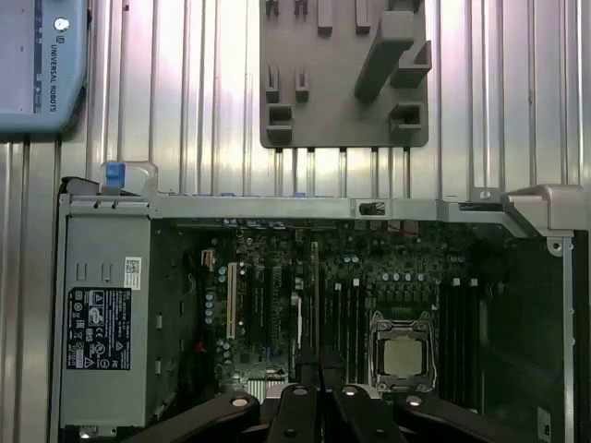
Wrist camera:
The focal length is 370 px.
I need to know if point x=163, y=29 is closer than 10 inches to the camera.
no

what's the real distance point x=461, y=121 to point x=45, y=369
around 23.4 inches

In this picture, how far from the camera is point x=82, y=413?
around 11.1 inches

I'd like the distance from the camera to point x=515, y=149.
around 17.9 inches

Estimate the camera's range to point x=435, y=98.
around 18.0 inches

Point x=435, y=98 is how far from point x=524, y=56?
around 5.0 inches

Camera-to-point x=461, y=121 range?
around 18.0 inches

